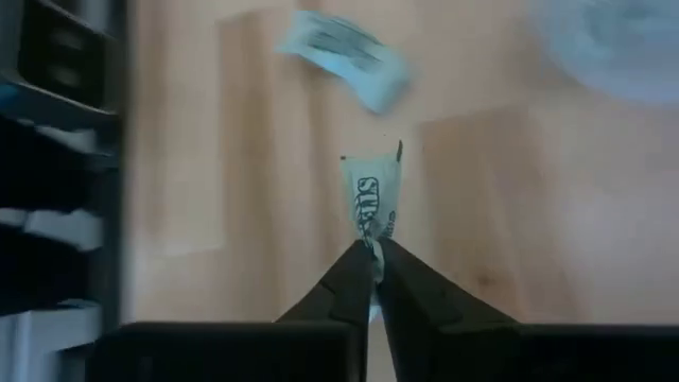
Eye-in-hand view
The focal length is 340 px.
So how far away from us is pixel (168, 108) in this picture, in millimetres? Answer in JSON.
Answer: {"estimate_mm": 176}
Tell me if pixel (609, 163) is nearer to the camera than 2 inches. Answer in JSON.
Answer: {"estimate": false}
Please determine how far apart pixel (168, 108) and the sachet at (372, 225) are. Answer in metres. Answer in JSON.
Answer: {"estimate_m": 0.124}
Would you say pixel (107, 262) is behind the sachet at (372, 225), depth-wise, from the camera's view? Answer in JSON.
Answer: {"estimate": true}
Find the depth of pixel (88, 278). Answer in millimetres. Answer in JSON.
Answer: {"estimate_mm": 173}
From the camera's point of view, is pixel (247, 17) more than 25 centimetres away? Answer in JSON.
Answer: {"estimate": false}
